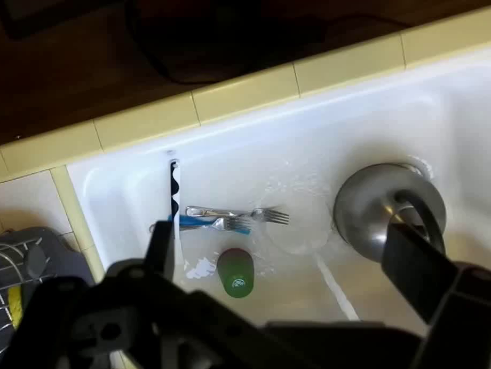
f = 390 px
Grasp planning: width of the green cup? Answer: 7.6 cm
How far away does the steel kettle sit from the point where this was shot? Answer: 74.3 cm
